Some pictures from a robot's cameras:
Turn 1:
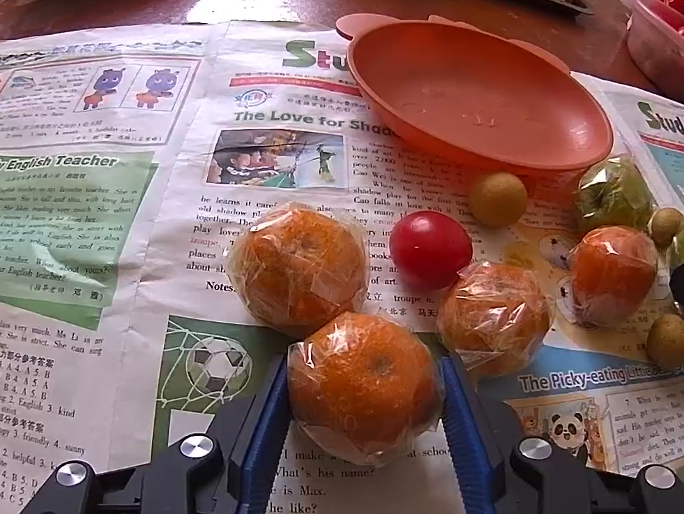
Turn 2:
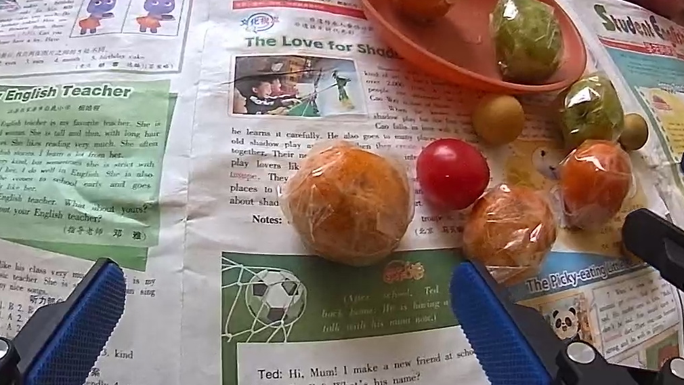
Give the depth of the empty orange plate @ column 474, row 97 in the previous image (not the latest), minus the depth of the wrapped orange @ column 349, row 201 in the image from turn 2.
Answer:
11.2 cm
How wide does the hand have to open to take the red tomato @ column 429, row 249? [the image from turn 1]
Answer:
approx. 3.0 cm
